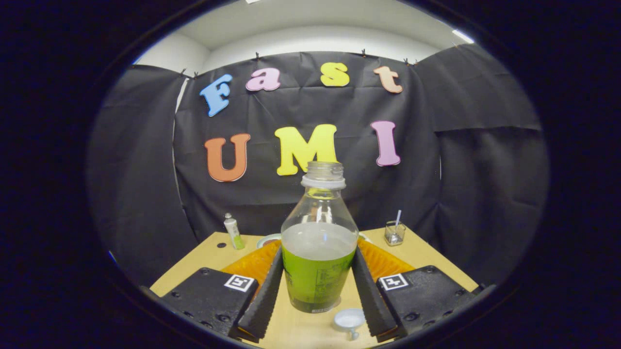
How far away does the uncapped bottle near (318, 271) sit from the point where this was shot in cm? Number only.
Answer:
9.1
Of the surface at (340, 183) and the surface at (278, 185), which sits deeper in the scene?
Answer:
surface at (278, 185)
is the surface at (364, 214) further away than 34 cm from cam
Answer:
yep
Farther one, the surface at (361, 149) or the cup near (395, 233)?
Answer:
surface at (361, 149)
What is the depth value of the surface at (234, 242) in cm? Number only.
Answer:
58.6
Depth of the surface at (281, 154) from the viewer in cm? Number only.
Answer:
79.8
